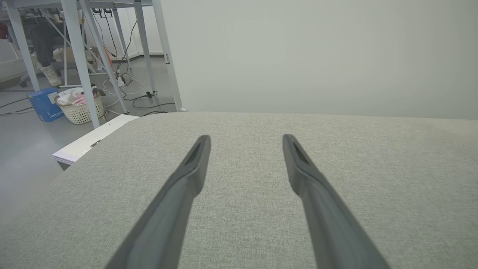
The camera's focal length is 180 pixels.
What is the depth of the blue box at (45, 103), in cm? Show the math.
Actual span ≈ 21.5 cm
Endpoints: (41, 90), (51, 121)
Span in pixels = √((51 − 41)² + (121 − 90)²) = 33 px
Distance from the camera = focal length × actual span ÷ span in pixels = 180 × 21.5 ÷ 33 = 117.3 cm
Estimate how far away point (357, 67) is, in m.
0.544
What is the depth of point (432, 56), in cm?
49.3
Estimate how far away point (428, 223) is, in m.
0.189
